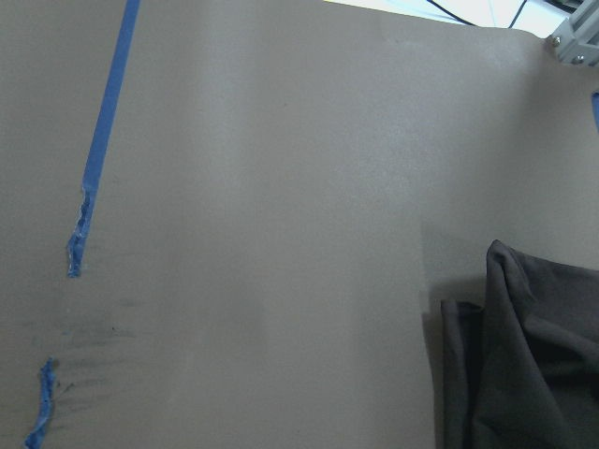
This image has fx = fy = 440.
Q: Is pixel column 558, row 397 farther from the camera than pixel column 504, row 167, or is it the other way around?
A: pixel column 504, row 167
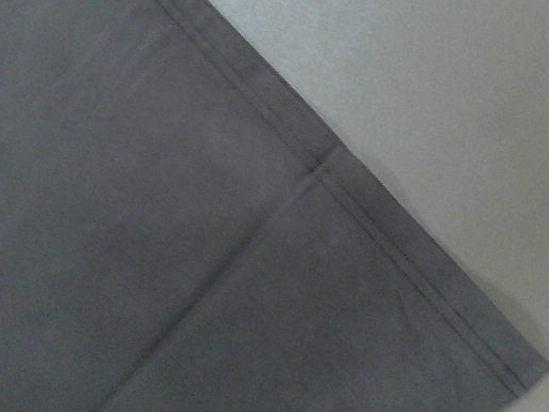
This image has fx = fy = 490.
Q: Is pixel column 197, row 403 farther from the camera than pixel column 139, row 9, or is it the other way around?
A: pixel column 139, row 9
